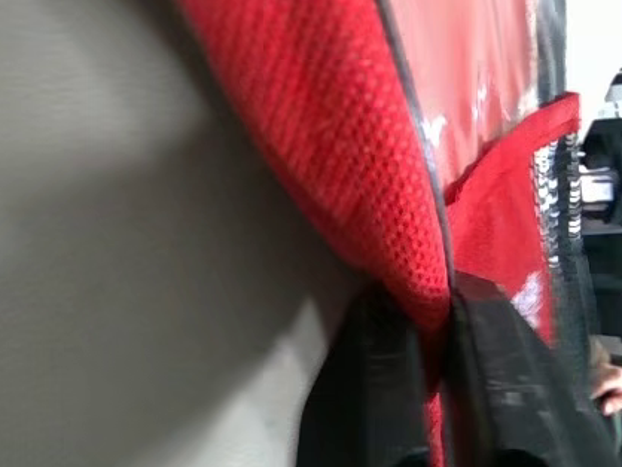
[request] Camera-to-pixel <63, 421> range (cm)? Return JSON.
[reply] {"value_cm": 7.2}
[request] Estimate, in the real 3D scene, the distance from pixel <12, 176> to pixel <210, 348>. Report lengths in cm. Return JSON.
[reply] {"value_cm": 3.6}
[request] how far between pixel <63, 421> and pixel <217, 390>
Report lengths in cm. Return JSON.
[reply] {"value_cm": 2.3}
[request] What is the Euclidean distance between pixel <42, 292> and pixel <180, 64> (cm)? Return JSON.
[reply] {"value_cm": 3.3}
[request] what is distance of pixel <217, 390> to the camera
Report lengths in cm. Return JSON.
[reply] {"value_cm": 8.9}
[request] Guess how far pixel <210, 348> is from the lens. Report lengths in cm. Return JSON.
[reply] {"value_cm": 8.7}
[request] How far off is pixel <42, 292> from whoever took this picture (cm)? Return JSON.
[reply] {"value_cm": 6.9}
